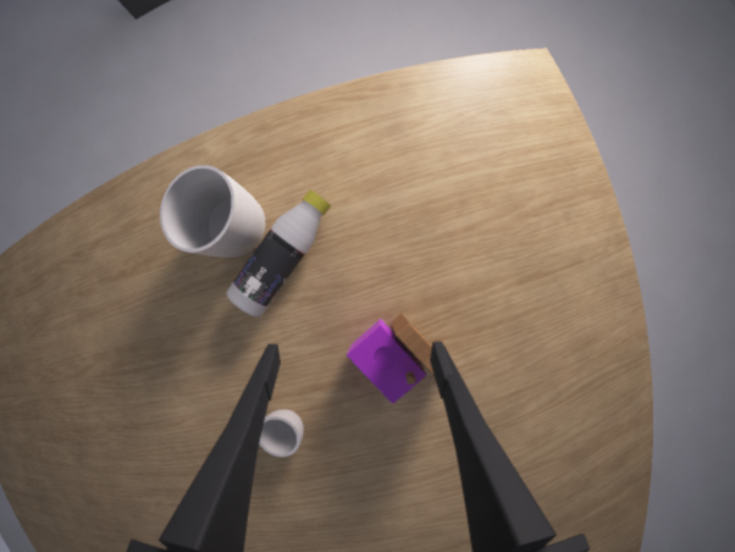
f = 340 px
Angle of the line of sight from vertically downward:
3 degrees
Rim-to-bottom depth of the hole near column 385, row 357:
0.4 cm
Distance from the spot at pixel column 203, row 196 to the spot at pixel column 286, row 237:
11.7 cm
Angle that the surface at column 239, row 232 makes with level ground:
89 degrees
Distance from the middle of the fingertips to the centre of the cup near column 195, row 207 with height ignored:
19.2 cm
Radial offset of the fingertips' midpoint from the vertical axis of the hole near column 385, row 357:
3.9 cm
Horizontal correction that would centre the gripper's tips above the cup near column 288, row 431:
16.6 cm
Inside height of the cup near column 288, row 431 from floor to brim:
3.5 cm
